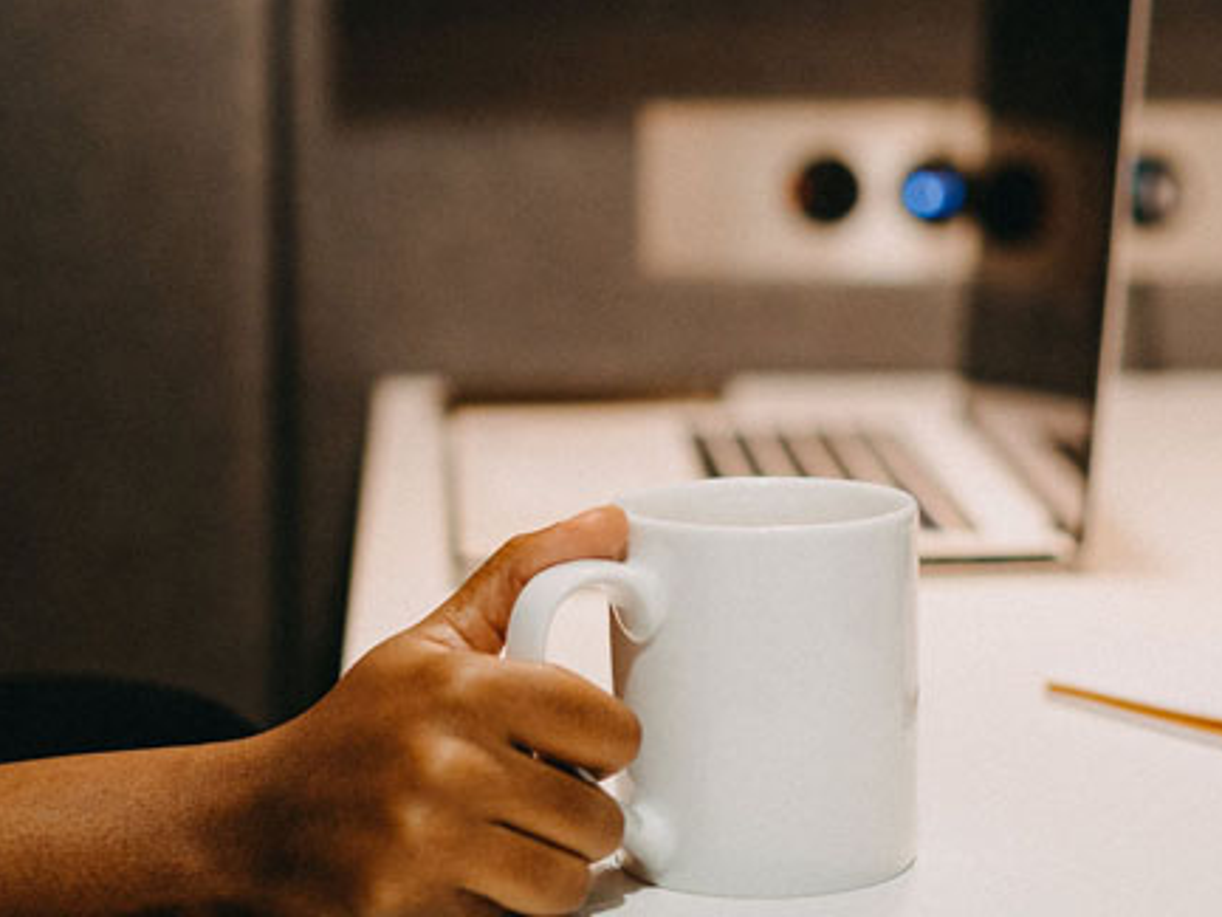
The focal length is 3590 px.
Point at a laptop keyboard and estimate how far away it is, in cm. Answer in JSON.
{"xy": [828, 461], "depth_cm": 127.1}
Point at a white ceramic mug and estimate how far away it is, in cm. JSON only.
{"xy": [763, 681], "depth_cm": 79.4}
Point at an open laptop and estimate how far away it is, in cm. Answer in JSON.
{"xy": [1014, 314], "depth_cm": 134.7}
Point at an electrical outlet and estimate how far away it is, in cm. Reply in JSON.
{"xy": [881, 139], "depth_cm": 151.1}
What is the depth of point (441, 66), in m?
1.482
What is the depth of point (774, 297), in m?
1.520
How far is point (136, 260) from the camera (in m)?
1.426
